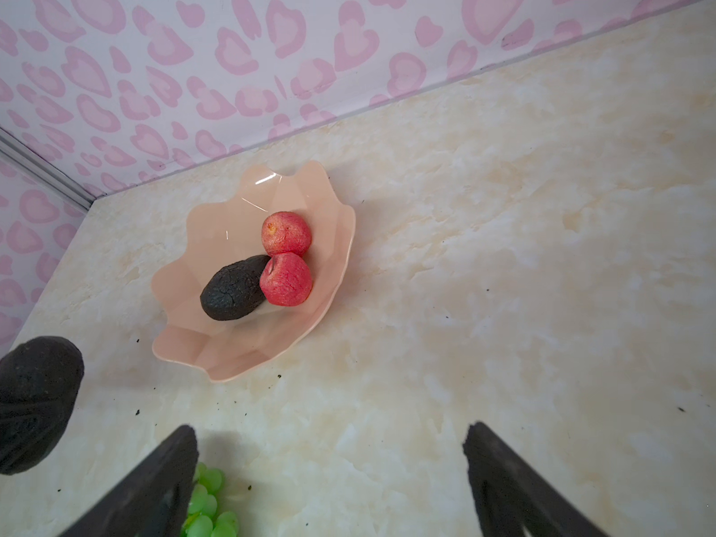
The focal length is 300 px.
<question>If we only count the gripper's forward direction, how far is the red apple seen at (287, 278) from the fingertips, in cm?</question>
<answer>The red apple seen at (287, 278): 19.9 cm.</answer>
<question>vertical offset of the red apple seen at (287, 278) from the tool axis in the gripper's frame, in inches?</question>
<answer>It's 2.1 in down.</answer>
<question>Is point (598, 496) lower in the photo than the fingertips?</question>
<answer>Yes.</answer>
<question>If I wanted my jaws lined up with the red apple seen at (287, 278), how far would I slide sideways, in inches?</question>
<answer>Around 1.4 in left.</answer>
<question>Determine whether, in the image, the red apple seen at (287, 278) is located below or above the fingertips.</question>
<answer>The red apple seen at (287, 278) appears above the fingertips in the image.</answer>
